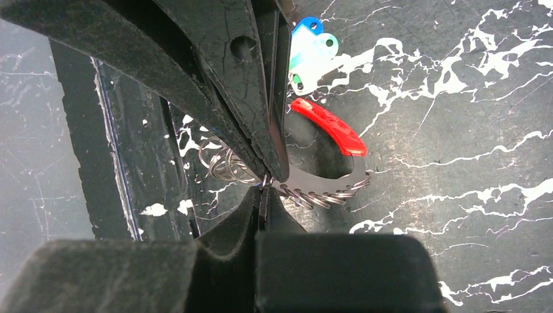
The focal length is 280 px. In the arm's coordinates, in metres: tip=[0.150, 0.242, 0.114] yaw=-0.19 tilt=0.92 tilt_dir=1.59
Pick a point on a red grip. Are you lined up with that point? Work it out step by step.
Red grip: pixel (332, 130)
Spot straight below the gripper: (297, 181)
Offset right in the image ≈ 0.033 m
Offset up in the image ≈ 0.040 m
Image right, in the arm's axes = (cos(yaw), sin(yaw)) = (cos(-0.19), sin(-0.19)) = (0.982, -0.189)
Image up, in the arm's axes = (-sin(yaw), cos(yaw)) = (0.189, 0.982)
Move = offset right · image right + offset up · image up = 0.033 · (0.982, -0.189) + 0.040 · (0.189, 0.982) = (0.040, 0.033) m
Goal = tip + move = (0.150, 0.242) + (0.040, 0.033) = (0.190, 0.275) m
Distance to move = √(0.040² + 0.033²) = 0.052 m
Lined up (within 0.02 m)? 0.052 ≥ 0.02, so no
